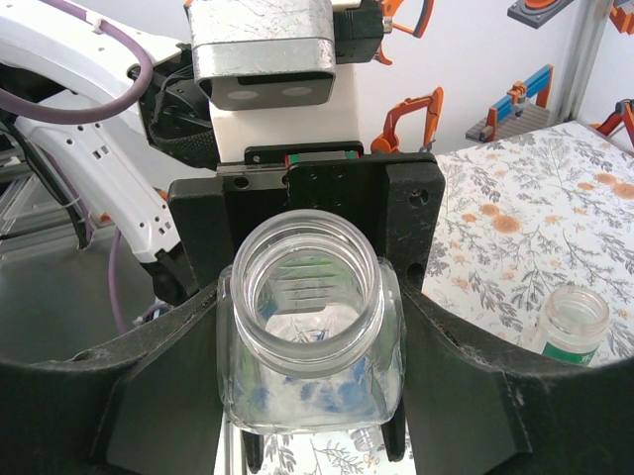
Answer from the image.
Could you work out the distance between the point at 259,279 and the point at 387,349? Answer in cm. approx. 4.6 centimeters
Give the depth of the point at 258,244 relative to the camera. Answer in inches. approx. 5.0 inches
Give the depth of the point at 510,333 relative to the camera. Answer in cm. approx. 47.2 centimeters
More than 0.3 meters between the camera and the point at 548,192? yes
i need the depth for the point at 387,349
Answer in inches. approx. 4.7 inches
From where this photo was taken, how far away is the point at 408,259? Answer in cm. approx. 16.1 centimeters
